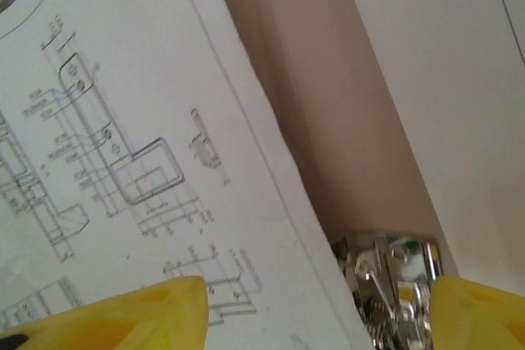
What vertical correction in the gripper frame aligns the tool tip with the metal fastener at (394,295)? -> 1.0 in down
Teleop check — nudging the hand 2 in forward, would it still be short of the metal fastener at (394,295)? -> No
